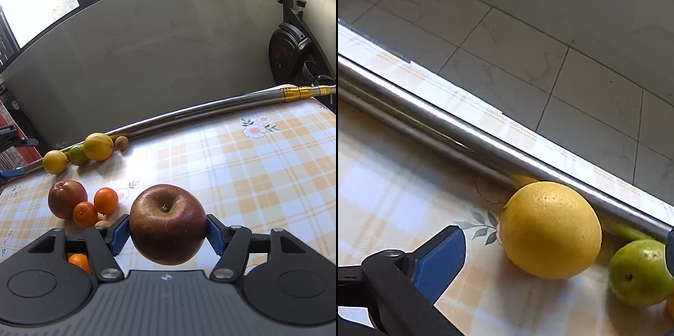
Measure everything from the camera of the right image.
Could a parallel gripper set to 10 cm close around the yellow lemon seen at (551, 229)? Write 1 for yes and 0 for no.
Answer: 1
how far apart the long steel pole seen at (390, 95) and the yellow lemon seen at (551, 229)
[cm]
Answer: 13.6
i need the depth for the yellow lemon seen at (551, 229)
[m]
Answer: 0.207
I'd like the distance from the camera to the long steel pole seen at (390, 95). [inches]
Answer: 9.3
